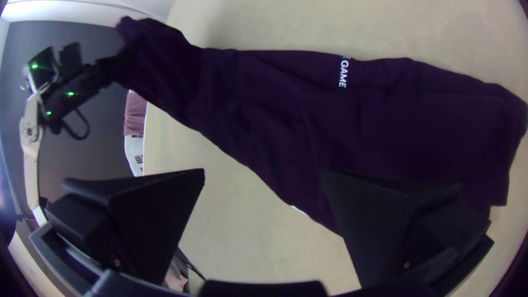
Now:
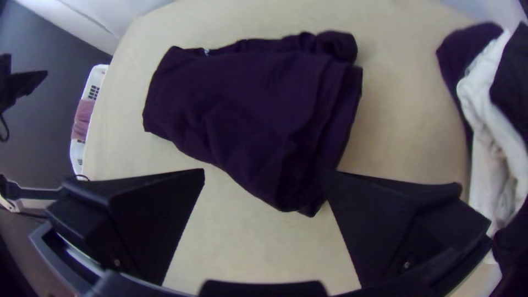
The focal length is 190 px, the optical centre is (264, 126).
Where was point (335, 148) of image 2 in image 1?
moved
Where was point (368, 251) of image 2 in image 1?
on the gripper
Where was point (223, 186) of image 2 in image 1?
hidden
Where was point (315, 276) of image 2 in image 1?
out of view
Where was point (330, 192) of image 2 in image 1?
on the gripper
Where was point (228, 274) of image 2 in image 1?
out of view
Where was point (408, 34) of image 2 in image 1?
out of view
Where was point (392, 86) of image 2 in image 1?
out of view
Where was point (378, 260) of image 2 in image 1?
on the gripper
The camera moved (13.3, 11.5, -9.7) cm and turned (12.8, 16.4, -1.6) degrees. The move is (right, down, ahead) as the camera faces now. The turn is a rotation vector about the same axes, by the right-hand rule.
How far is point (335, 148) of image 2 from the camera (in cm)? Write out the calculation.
Same point in image 1: it moved, so can't triangulate
Depth by eye ≈ 13.6 cm
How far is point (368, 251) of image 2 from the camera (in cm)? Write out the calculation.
Same point in image 1: it moves with the camera, so can't triangulate
Depth by eye ≈ 5.7 cm
